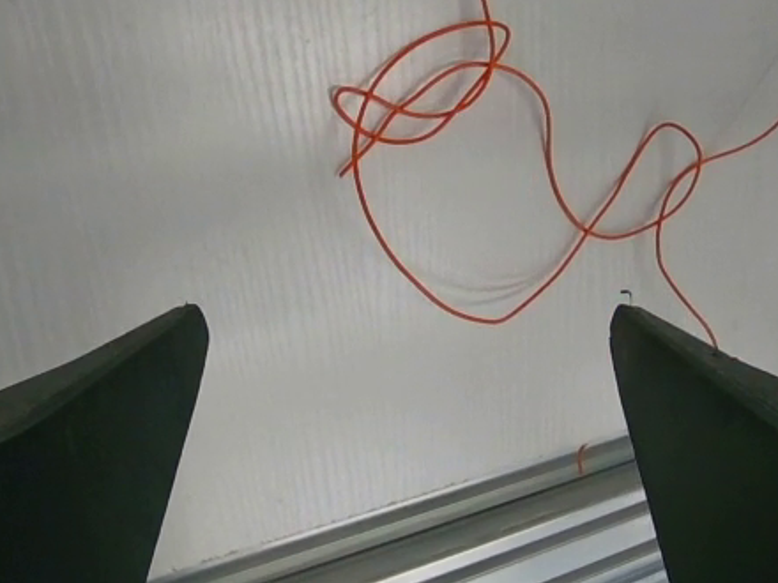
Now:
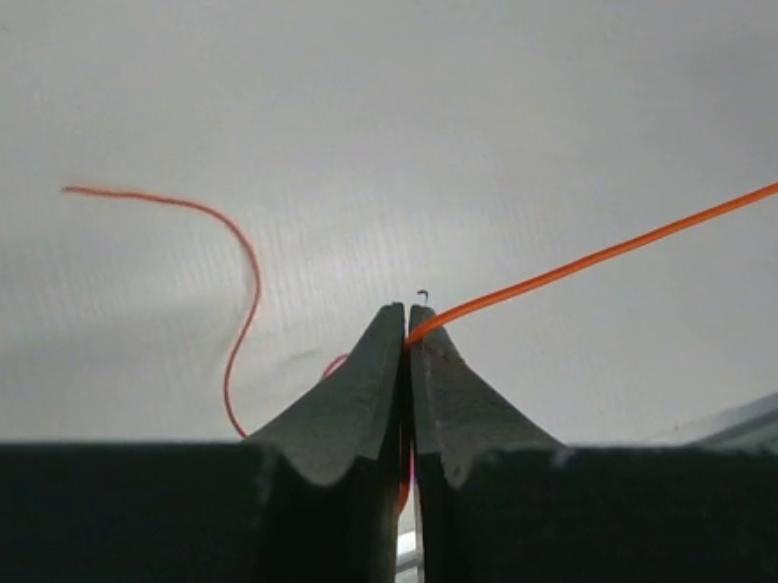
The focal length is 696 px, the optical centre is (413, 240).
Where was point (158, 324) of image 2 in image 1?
[277, 269]
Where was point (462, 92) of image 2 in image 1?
[639, 18]
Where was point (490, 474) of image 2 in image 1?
on the gripper
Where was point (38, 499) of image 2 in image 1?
on the gripper
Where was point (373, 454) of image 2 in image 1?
on the gripper
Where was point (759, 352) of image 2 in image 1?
out of view
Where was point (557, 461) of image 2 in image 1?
on the gripper
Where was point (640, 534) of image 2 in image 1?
on the gripper
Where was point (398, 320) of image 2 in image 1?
on the gripper
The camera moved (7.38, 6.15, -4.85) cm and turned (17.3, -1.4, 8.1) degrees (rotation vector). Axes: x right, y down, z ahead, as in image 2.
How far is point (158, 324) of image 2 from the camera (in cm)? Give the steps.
In image 1: (277, 269)
Lens distortion: small
Without the rotation = (277, 269) rotated by (-17.3, 1.4, -8.1) degrees = (308, 507)
Shift in y = 507 - 324 = 183 px
Pixels from centre = 507 - 240 = 267 px
Depth = (focal length × move down - pixels from centre × move ahead) / shift = (696 × 6.15 - 267 × (-4.85)) / 183 = (4280.4 - (-1294.95)) / 183 = 5575.35 / 183 = 30.5 cm
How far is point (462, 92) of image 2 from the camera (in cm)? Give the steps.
In image 1: (639, 18)
Lens distortion: small
Without the rotation = (639, 18) rotated by (-17.3, 1.4, -8.1) degrees = (628, 205)
Shift in x = 628 - 462 = 166 px
Pixels from centre = 628 - 413 = 215 px
Depth = (focal length × move right - pixels from centre × move ahead) / shift = (696 × 7.38 - 215 × (-4.85)) / 166 = (5136.48 - (-1042.75)) / 166 = 6179.23 / 166 = 37.2 cm
